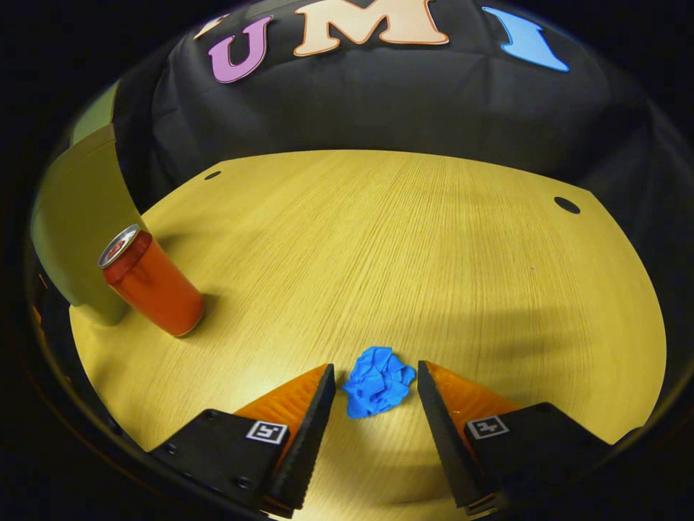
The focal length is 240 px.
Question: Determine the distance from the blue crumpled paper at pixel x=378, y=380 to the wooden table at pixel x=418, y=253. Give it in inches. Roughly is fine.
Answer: ~6 in

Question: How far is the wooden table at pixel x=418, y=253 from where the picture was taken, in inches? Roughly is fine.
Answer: Approximately 9 in.

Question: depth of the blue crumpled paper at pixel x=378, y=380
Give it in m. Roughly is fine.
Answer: 0.13 m.

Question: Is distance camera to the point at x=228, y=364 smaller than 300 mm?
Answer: yes

